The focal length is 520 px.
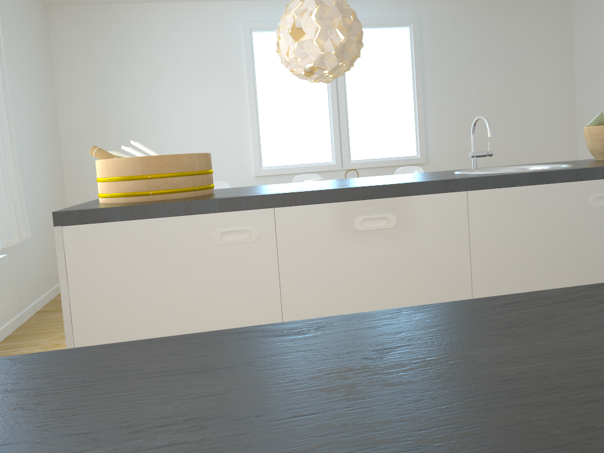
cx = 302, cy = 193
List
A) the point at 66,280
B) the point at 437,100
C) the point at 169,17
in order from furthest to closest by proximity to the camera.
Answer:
the point at 437,100
the point at 169,17
the point at 66,280

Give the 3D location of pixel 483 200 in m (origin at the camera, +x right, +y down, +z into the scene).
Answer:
(0.56, 0.02, 1.62)

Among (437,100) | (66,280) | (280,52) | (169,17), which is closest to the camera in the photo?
(66,280)

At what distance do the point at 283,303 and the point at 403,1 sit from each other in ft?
16.1

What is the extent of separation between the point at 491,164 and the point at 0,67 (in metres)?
4.85

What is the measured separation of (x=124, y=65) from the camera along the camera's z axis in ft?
17.1

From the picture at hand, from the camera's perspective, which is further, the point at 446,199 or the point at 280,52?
the point at 280,52

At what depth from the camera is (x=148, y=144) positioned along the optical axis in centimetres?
528

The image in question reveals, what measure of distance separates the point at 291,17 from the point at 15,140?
2.15 meters

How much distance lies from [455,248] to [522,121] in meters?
4.90

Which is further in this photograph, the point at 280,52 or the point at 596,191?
the point at 280,52

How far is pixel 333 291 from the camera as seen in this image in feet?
5.09

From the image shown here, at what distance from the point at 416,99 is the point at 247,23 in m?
1.97

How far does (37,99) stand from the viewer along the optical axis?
4562mm

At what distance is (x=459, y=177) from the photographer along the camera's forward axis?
1631mm

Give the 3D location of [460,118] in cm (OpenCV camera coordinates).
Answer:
(177, -83, 583)

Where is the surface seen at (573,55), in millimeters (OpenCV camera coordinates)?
(3131, -1596, 6018)

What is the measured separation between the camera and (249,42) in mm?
5349

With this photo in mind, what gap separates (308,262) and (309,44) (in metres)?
2.30

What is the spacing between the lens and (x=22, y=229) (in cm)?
362

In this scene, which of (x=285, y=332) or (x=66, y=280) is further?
(x=66, y=280)

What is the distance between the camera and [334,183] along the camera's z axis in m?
1.82

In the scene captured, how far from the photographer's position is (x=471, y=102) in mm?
5838
